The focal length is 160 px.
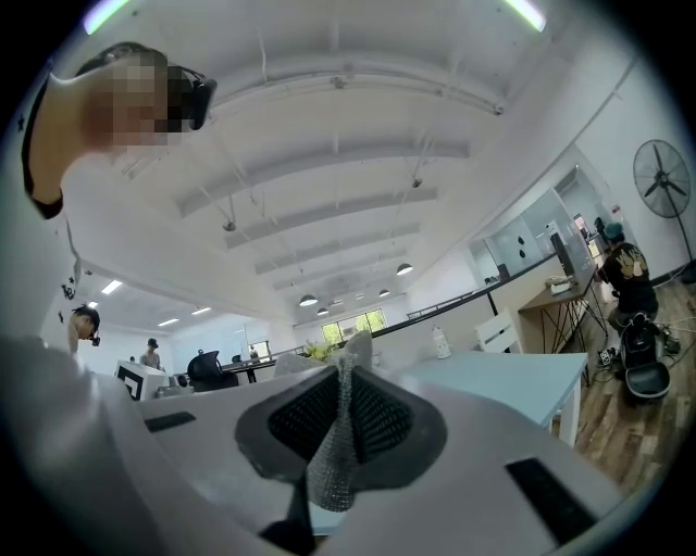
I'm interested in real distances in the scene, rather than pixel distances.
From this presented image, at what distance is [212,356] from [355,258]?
5414 mm

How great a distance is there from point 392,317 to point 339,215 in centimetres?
425.8

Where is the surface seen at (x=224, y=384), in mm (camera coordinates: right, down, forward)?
(-695, 575, 702)

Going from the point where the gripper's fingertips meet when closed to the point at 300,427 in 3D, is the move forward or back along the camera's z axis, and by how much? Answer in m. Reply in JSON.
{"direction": "back", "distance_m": 0.045}

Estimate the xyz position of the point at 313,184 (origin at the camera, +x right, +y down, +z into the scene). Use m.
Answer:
(-0.641, -1.836, 2.738)

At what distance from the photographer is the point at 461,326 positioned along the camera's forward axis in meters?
0.982

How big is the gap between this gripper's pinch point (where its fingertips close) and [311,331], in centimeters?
646.1

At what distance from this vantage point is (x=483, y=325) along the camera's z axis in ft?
2.675

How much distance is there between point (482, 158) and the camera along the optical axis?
92.99 inches

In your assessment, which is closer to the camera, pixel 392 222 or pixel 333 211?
pixel 333 211

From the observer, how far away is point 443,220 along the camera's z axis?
4.228 m

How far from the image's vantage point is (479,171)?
2.585m

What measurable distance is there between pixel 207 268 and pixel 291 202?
218.9cm

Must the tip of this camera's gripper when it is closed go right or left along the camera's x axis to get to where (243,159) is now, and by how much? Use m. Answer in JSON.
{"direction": "left", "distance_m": 1.488}

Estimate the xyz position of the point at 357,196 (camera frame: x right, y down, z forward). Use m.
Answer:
(0.196, -1.930, 3.381)

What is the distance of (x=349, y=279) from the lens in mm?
6626

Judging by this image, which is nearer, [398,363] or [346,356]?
[346,356]

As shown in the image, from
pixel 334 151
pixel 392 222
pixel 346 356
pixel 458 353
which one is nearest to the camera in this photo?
pixel 346 356

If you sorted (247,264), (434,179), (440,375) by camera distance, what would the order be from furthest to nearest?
(247,264), (434,179), (440,375)

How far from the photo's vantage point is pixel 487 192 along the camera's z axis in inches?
103.02

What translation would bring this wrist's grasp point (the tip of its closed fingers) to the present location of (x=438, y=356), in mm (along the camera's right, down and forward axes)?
(521, 368, 713)

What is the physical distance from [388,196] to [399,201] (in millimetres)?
329

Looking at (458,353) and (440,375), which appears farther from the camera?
(458,353)

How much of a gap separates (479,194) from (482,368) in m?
4.069

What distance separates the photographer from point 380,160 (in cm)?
237.6

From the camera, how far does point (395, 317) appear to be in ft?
19.968

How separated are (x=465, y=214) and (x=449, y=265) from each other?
163.9cm
